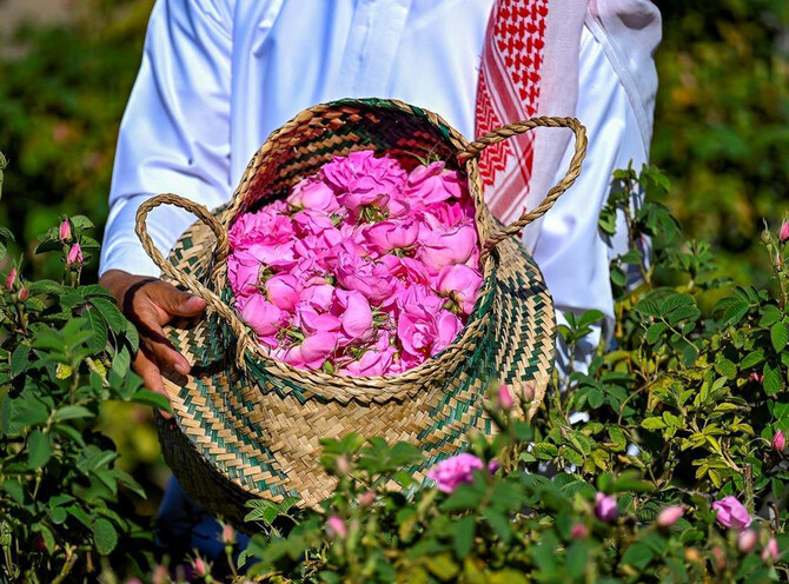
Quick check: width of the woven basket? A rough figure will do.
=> 36 cm
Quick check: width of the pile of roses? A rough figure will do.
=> 24 cm
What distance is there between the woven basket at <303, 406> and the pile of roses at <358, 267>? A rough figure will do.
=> 15 cm
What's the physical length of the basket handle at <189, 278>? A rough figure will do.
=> 16 cm
